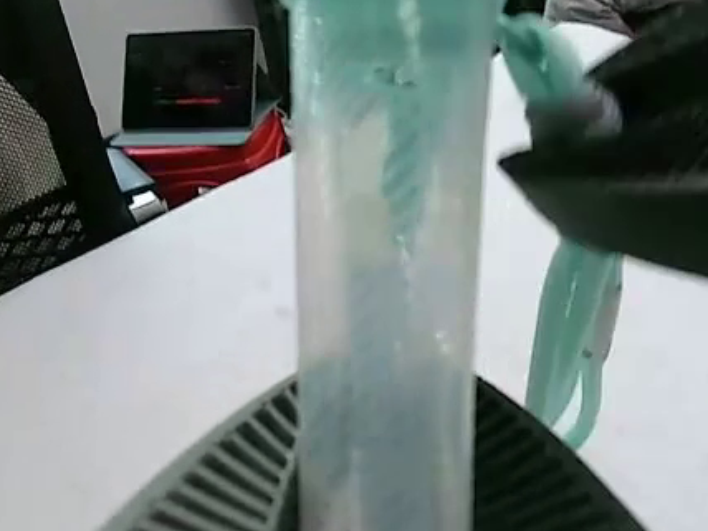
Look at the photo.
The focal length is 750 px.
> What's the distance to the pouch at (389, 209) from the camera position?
I'd estimate 11.6 cm.
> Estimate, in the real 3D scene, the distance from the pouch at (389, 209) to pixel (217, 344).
27.7 cm or so.
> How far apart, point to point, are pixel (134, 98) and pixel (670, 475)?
My estimate is 107.0 cm.
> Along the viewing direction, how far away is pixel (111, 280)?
I'd say 44.0 cm.
